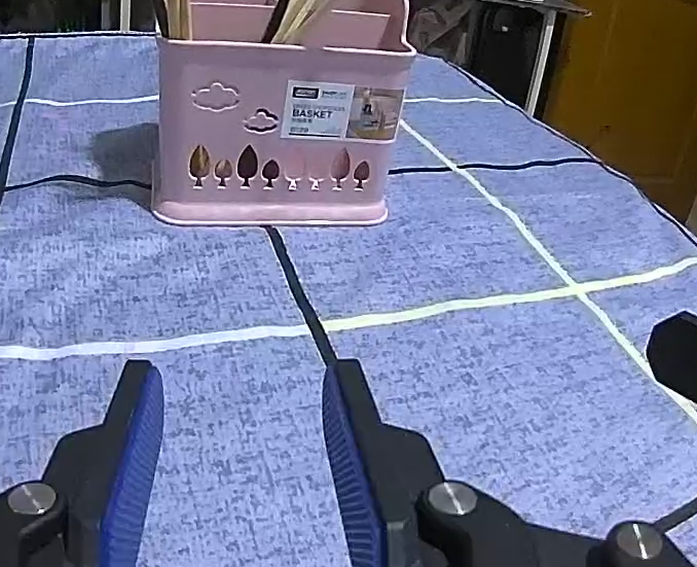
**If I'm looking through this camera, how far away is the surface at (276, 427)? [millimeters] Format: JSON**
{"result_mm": 249}

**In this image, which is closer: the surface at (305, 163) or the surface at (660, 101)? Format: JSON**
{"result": "surface at (305, 163)"}

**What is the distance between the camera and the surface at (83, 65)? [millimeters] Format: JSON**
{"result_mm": 543}

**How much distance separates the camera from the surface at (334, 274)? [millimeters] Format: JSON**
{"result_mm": 343}

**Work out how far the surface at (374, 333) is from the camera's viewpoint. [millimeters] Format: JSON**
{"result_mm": 307}

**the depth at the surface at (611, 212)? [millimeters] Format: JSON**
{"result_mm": 459}

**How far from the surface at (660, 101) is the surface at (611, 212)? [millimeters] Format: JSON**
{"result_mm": 1591}

